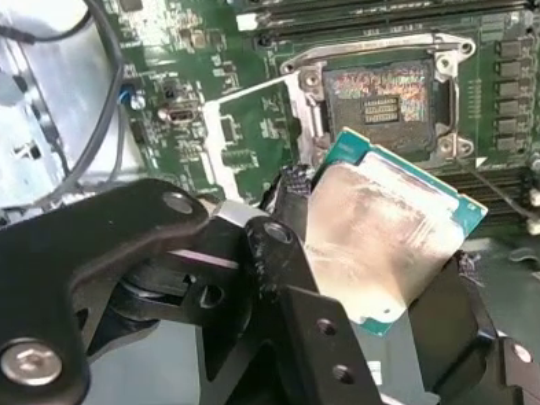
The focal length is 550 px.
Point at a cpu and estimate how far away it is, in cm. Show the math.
Location: (378, 239)
Edge pixels: (308, 199), (435, 273)
Span in pixels = sqrt((435 - 308)^2 + (273 - 199)^2) = 147 px
Physical span ≈ 4.1 cm
Depth = focal length * physical span / span in pixels = 550 * 4.1 / 147 = 15.3 cm
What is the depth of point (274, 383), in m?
0.081
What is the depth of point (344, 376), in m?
0.080
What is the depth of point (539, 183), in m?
0.306
